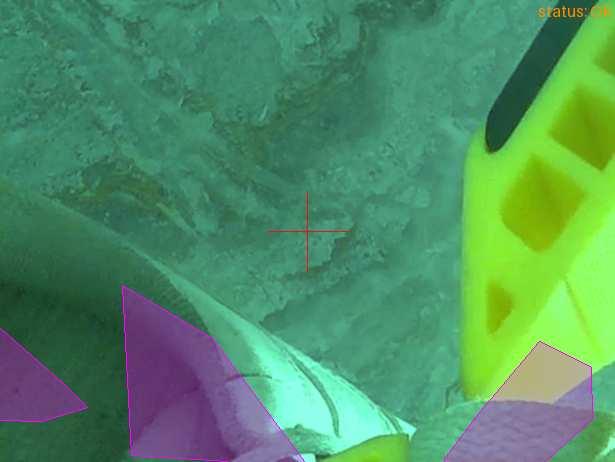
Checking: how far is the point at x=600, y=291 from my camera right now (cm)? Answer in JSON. {"result_cm": 8.5}
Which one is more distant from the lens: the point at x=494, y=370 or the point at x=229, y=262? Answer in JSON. {"result": "point at x=229, y=262"}
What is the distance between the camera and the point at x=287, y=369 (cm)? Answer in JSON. {"result_cm": 15.5}
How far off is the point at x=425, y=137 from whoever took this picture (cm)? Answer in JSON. {"result_cm": 31.4}
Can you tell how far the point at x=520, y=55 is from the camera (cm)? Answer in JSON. {"result_cm": 35.5}
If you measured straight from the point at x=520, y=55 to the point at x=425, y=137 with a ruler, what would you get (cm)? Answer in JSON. {"result_cm": 9.0}
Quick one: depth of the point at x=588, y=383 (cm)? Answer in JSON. {"result_cm": 27.4}
